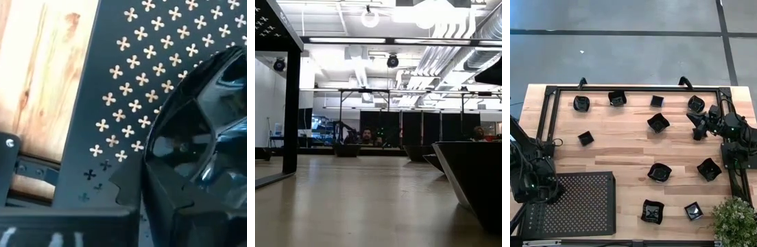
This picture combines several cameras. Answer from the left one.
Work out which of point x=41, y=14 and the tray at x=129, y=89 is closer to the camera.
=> tray at x=129, y=89
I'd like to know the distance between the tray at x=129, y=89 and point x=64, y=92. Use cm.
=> 16.5
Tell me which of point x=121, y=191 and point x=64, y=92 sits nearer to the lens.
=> point x=121, y=191
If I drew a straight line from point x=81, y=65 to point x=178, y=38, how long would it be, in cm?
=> 16.8
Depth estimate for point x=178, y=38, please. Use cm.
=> 13.0
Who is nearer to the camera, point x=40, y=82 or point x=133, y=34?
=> point x=133, y=34
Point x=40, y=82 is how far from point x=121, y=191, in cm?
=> 24.0
